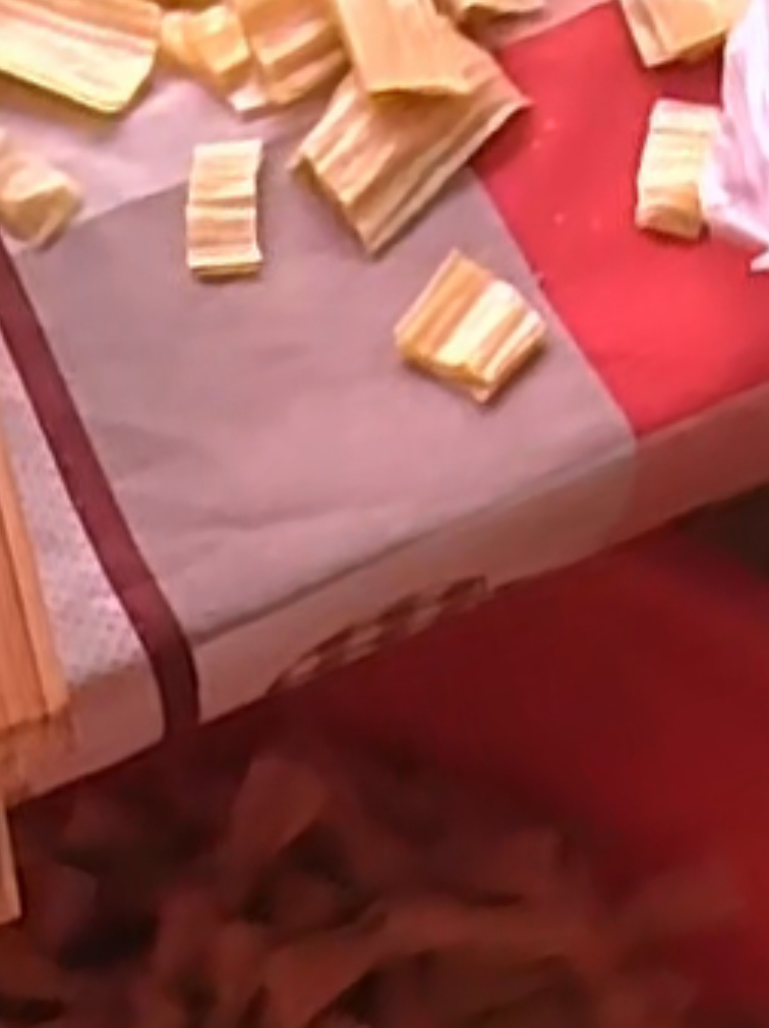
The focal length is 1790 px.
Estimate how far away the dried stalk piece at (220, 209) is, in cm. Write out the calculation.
Endpoints: (224, 140), (226, 280)
Real size ≈ 2.2 cm
Size in pixels = √((226 − 224)² + (280 − 140)²) = 140 px
Distance = focal length × real size / size in pixels = 1790 × 2.2 / 140 = 28.1 cm
